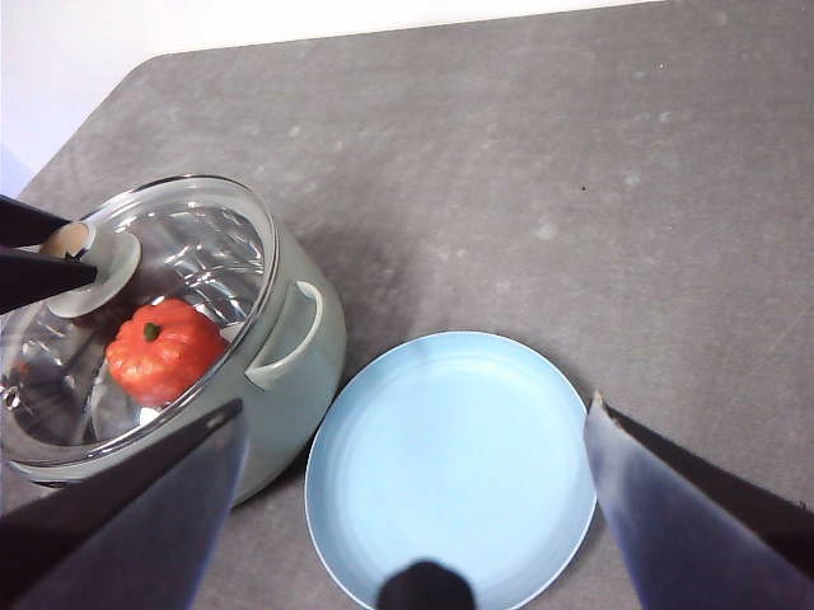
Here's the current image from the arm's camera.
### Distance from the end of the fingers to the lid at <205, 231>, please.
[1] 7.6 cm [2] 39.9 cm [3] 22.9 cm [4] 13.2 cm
2

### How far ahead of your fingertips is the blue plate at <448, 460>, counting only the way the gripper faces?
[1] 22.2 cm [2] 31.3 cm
1

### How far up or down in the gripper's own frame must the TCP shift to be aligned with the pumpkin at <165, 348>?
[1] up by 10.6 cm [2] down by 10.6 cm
2

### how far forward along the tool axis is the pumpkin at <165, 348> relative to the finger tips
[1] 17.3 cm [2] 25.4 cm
2

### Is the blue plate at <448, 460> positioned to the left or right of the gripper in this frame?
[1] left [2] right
2

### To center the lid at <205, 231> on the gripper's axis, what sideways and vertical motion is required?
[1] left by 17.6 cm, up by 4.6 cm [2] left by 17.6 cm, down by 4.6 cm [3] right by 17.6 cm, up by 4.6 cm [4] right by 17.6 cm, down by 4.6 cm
2

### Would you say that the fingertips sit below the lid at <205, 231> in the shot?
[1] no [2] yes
2

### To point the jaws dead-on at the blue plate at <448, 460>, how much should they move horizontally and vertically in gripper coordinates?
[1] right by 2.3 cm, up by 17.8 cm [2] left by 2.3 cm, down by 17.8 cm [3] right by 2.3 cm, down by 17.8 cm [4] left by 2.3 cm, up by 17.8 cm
3

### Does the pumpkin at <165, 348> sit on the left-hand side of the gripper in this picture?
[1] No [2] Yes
2

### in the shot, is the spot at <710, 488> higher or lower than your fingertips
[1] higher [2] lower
2

